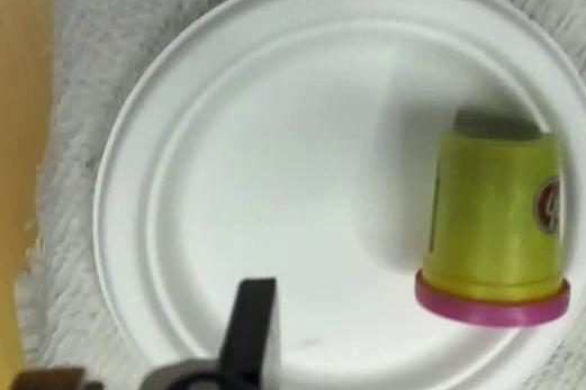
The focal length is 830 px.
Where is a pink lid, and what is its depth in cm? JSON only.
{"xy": [497, 315], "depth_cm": 25.1}
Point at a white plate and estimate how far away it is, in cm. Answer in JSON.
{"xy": [267, 166], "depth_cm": 27.4}
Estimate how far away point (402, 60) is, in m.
0.265
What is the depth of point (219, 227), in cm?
28.0
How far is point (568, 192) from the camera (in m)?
0.285
